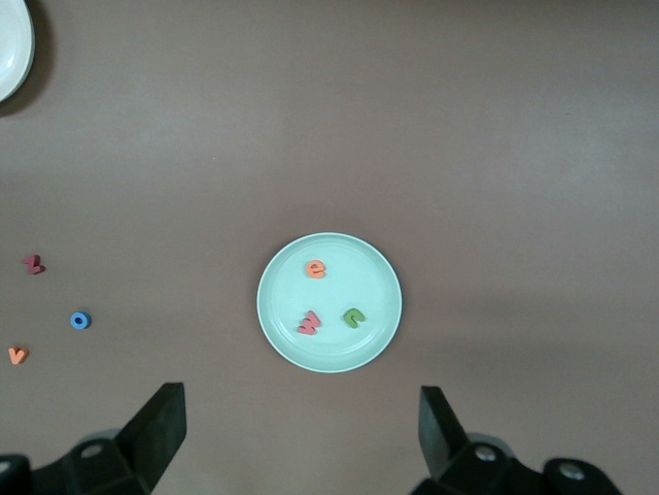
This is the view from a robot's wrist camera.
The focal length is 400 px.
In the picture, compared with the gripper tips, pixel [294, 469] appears lower.
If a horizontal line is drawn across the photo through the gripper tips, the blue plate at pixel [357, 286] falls above it.
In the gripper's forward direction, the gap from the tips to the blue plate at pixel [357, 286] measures 39.6 cm.
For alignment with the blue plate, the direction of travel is right.
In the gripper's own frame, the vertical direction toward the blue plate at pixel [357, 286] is down.
